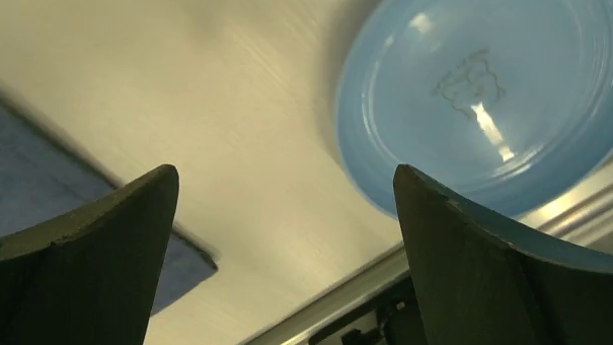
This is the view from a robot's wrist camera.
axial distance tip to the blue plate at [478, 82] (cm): 10.0
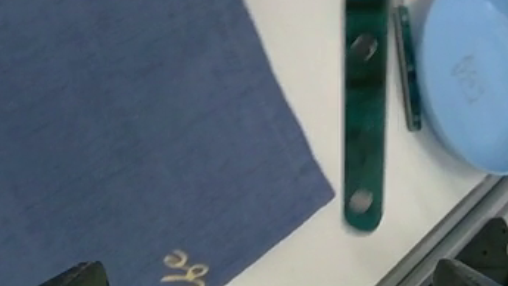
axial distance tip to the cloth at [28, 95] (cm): 18.8
